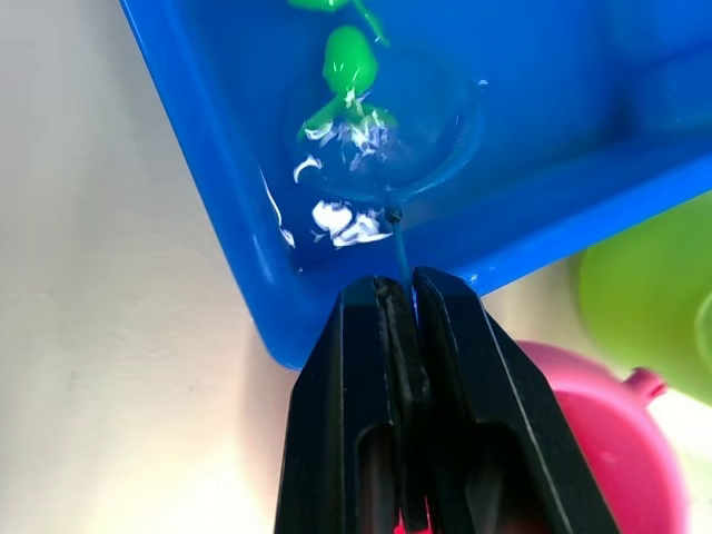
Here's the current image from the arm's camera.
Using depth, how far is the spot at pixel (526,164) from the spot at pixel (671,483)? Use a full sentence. The distance separating the spot at pixel (526,164) and the spot at pixel (671,483) is roughly 5.2 in.
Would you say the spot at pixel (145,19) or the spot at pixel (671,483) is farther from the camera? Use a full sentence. For the spot at pixel (145,19) versus the spot at pixel (671,483), the deeper object is the spot at pixel (671,483).
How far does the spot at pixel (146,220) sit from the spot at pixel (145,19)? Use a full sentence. The distance from the spot at pixel (145,19) to the spot at pixel (146,220) is 3.6 in.
